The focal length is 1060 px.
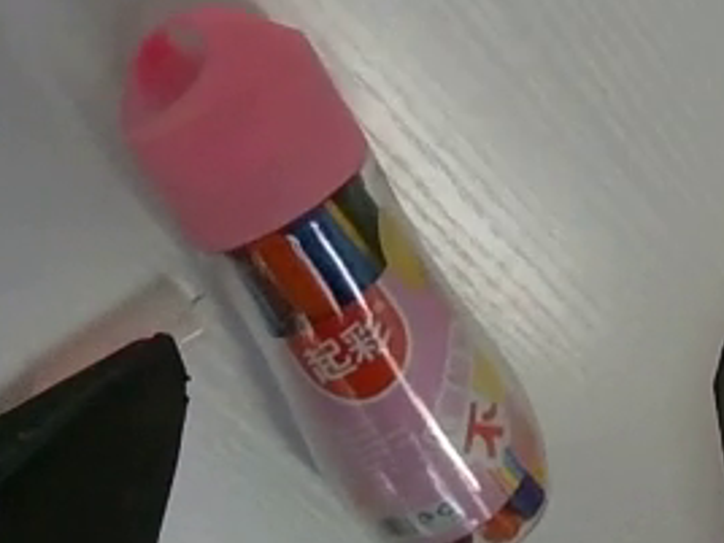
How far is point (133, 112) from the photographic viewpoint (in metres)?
0.212

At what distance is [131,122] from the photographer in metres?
0.211

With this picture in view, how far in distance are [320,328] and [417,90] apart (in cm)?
6.5

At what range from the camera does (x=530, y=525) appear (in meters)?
0.240

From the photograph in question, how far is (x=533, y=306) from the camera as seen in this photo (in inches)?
10.71

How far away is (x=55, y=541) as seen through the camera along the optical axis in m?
0.113

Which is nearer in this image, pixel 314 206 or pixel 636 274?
pixel 314 206

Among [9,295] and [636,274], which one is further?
[636,274]

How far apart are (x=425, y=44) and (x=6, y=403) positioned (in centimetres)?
12.3

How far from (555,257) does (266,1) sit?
97mm

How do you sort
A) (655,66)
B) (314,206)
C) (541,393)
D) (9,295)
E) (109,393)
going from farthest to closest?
(541,393), (655,66), (9,295), (314,206), (109,393)

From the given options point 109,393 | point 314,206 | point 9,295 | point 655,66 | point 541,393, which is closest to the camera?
point 109,393

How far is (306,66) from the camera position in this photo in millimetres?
206

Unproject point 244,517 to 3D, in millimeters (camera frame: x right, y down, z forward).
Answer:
(-28, 60, 268)

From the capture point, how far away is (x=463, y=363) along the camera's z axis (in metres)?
0.228

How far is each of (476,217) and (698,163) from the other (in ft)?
0.209

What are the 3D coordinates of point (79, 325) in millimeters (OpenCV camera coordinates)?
(-61, 12, 243)

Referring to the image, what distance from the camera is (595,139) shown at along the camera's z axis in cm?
26.2

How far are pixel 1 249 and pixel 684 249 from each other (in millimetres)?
169

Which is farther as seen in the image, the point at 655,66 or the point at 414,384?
the point at 655,66

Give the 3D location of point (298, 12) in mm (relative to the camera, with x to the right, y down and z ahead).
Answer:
(-14, -57, 234)

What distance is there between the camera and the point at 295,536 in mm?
274

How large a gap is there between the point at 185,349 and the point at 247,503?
0.044 m
